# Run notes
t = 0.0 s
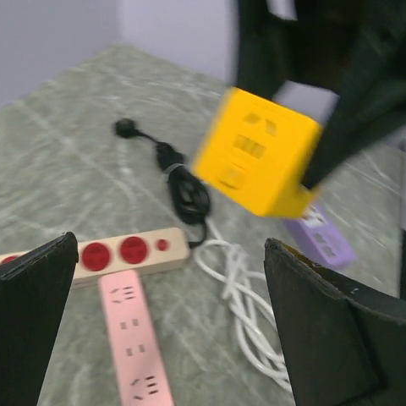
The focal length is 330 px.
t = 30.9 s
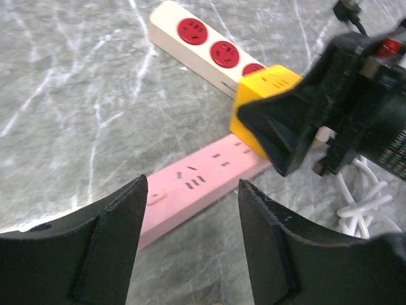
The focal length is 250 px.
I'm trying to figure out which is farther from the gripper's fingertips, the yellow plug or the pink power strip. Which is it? the yellow plug
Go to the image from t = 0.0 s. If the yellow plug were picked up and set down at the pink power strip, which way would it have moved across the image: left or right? left
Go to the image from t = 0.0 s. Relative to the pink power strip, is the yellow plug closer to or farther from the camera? closer
